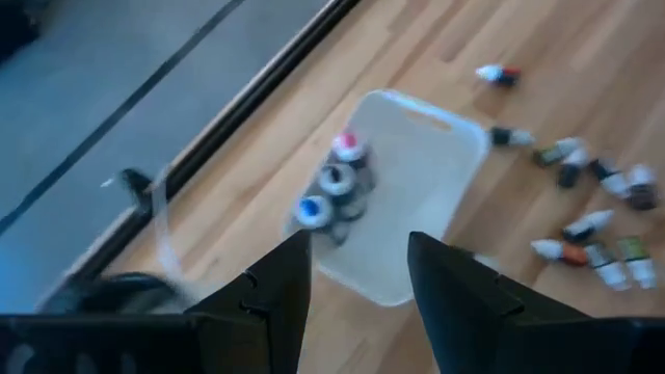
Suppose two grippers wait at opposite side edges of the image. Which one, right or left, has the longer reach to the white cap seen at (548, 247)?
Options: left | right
left
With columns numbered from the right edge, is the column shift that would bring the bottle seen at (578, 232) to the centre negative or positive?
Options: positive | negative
positive
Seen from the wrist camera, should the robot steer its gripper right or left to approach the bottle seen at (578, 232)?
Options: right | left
right
